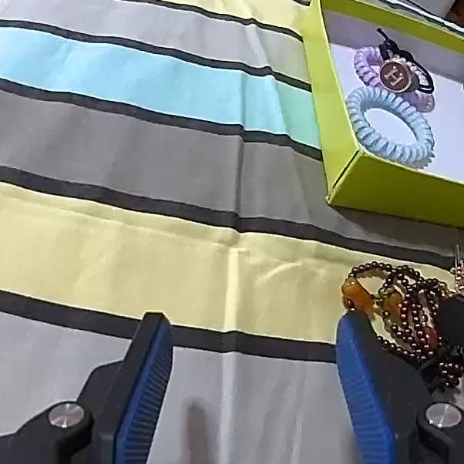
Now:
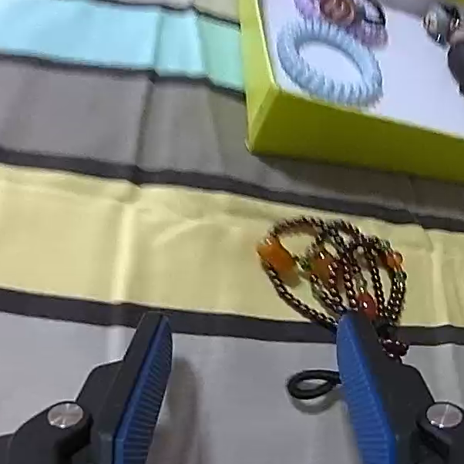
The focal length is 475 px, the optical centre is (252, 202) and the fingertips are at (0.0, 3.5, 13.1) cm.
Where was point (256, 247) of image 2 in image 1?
[340, 287]
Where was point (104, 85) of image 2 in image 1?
[201, 140]
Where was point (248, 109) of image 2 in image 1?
[327, 167]
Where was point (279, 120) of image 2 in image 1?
[353, 178]
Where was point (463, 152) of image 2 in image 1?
out of view
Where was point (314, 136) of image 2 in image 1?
[381, 191]
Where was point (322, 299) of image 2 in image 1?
[393, 331]
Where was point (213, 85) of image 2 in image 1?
[294, 144]
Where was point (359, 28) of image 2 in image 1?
[413, 94]
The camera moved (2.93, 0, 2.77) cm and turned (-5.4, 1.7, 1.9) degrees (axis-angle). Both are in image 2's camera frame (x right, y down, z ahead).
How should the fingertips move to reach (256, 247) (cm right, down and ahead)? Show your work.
Match in image 1: (340, 287)
Lens distortion: small
With the camera's turn undone = (340, 287) rotated by (5.4, -1.7, -1.9) degrees = (327, 238)
Parallax in x = 327 - 256 = 71 px
Pixels from centre = 327 - 252 = 75 px
Depth = (focal length × move right - pixels from centre × move ahead) / parallax = (475 × 2.93 - 75 × 2.77) / 71 = (1391.75 - 207.75) / 71 = 1184 / 71 = 16.7 cm
Right of the camera = (x - centre x) × depth / focal length = (256 - 252) × 16.7 / 475 = 0.1 cm
Down from the camera = (y - centre y) × depth / focal length = (247 - 202) × 16.7 / 475 = 1.6 cm
Offset = (right, down, depth) - fingertips = (0.1, 1.6, 16.7) - (0.0, 3.5, 13.1) = (0.1, -1.9, 3.6) cm
Is that point where the fingertips would close? no
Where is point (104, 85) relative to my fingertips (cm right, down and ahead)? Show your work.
Match in image 1: (201, 140)
Lens distortion: too large to triangulate
Estimated depth ≈ 18.2 cm
Right of the camera ≈ -6.0 cm
Down from the camera ≈ -4.7 cm
Offset = (right, down, depth) - fingertips = (-6.0, -4.7, 18.2) - (0.0, 3.5, 13.1) = (-6.0, -8.2, 5.1) cm
Is that point where the fingertips would close? no
